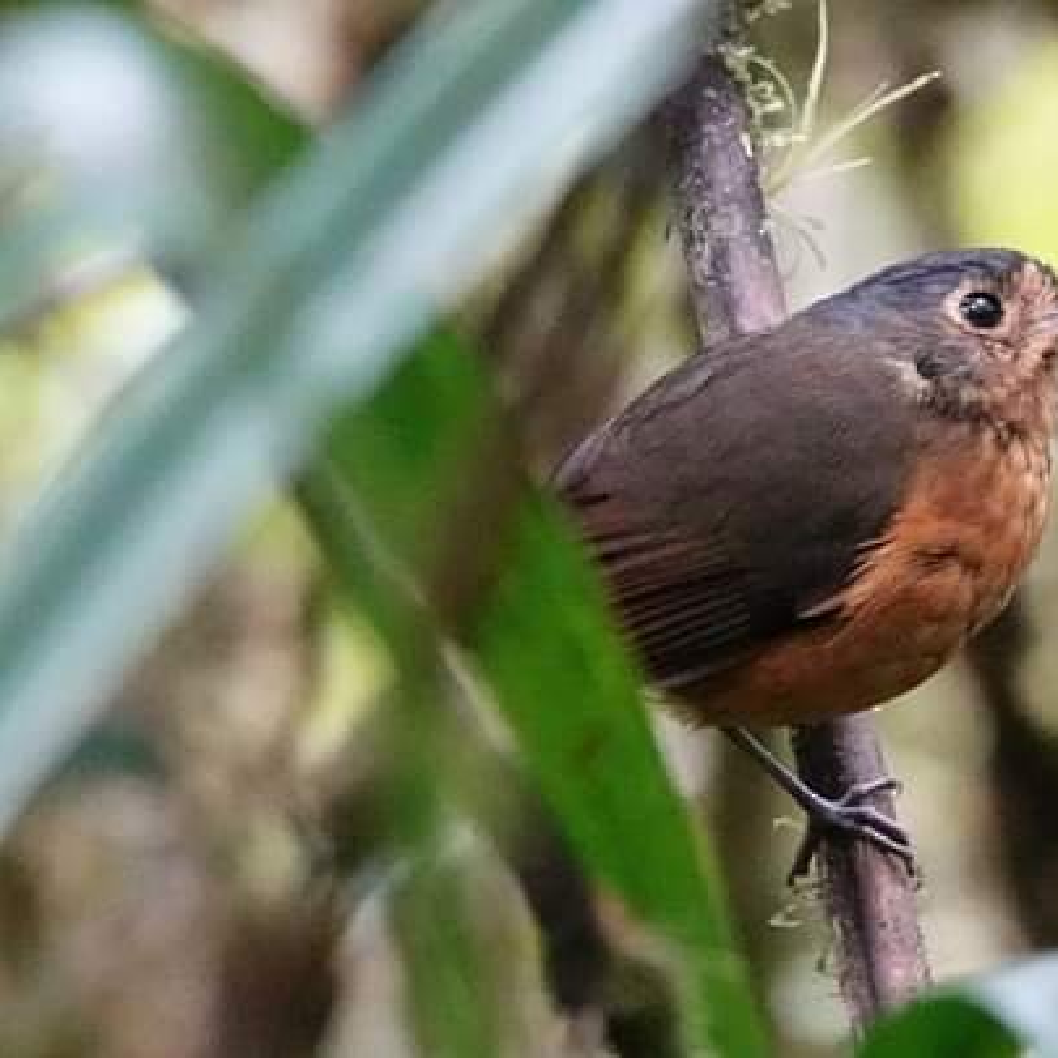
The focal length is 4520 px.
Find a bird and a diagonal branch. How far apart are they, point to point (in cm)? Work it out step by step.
Bird: pixel (834, 500), depth ≈ 75.0 cm
Diagonal branch: pixel (724, 314), depth ≈ 73.3 cm
Gap across the image ≈ 3.5 cm
Depth gap = 75.0 - 73.3 = 1.7 cm
Total distance = √(gap across the image² + depth gap²) = √(3.5² + 1.7²) = 3.9 cm
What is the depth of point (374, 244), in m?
0.395
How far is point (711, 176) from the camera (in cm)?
70.4
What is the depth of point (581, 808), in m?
0.450
